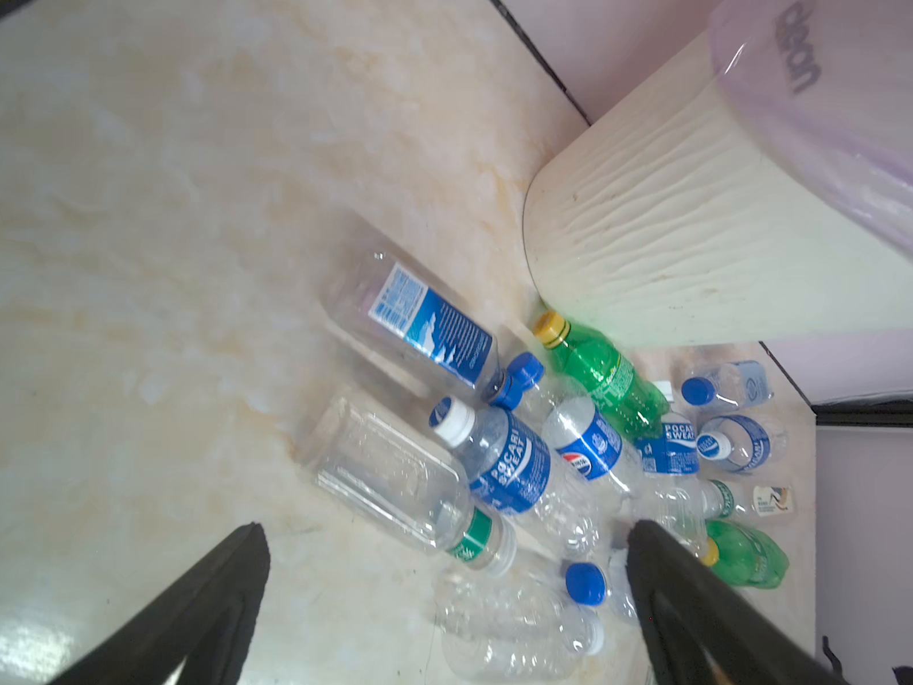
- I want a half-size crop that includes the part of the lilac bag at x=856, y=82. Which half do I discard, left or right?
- Left.
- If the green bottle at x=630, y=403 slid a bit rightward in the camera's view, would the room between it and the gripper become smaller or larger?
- Larger.
